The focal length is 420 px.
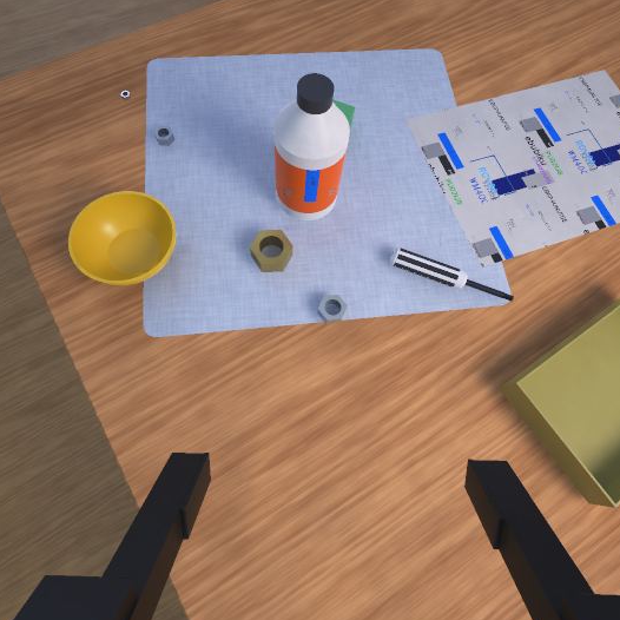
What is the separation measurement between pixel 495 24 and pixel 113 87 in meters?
0.52

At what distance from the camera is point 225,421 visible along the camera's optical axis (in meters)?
0.39

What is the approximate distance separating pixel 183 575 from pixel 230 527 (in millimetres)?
51

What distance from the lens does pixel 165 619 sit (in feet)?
3.02

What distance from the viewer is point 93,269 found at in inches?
16.13

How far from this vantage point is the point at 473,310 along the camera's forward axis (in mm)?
441

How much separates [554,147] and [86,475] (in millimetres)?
1131

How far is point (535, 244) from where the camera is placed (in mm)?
471

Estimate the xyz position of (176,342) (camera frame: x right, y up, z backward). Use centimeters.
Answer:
(-13.1, -3.2, -41.2)

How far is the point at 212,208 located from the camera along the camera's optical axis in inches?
18.19

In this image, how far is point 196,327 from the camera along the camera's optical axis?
1.369 ft

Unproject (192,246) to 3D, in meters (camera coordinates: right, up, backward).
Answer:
(-0.125, 0.067, -0.445)

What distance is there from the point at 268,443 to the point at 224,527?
77 mm

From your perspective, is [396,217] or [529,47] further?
[529,47]

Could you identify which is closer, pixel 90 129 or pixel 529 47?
pixel 90 129

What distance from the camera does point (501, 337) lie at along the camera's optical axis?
1.421 feet

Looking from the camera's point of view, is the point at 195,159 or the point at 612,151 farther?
the point at 612,151
